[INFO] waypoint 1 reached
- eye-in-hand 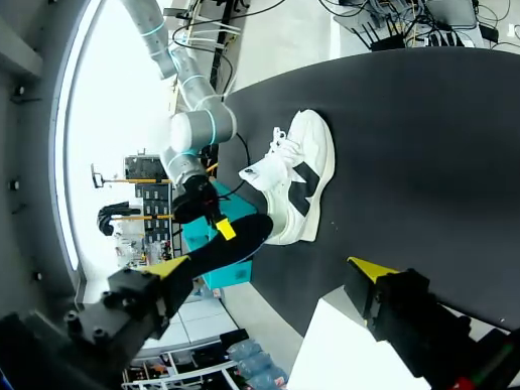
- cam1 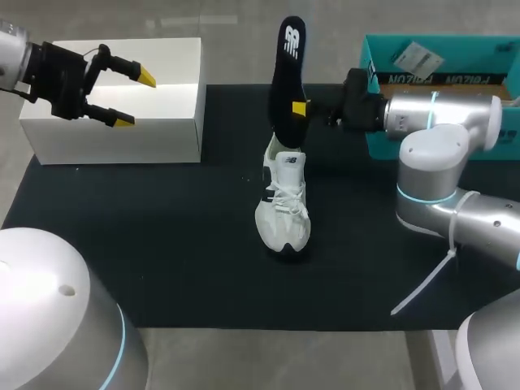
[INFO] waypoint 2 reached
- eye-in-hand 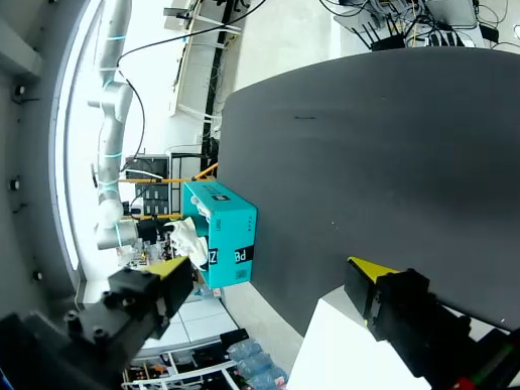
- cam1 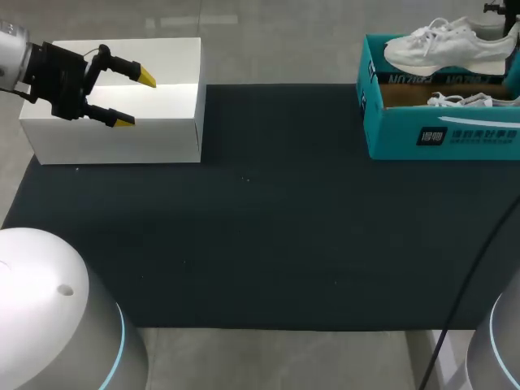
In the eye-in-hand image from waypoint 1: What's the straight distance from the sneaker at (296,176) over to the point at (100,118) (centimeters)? 332 cm.
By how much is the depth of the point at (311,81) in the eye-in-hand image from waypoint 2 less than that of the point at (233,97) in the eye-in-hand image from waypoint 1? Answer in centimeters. 37 cm.
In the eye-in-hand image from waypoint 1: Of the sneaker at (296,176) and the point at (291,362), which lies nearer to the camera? The sneaker at (296,176).
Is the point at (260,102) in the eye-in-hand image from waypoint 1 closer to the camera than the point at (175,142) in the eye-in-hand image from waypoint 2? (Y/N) Y.
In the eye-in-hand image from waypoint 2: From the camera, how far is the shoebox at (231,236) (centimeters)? 64 cm.
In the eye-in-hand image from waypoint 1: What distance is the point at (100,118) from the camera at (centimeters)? 235 cm.
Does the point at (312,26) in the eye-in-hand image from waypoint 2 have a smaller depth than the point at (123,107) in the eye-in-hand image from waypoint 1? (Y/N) Y.
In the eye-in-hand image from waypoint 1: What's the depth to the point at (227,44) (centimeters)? 287 cm.
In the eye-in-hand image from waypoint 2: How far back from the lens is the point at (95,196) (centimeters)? 261 cm.
